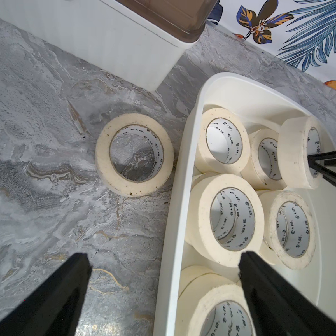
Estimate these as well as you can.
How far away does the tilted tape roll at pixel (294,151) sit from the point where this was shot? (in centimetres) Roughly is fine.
approximately 32 centimetres
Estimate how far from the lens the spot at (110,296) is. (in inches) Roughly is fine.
approximately 10 inches
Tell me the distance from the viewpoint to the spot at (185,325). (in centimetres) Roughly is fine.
approximately 22 centimetres
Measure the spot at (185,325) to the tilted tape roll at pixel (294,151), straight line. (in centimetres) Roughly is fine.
approximately 29 centimetres
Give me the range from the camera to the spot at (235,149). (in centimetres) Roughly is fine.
approximately 36 centimetres
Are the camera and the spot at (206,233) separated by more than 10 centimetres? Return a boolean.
true
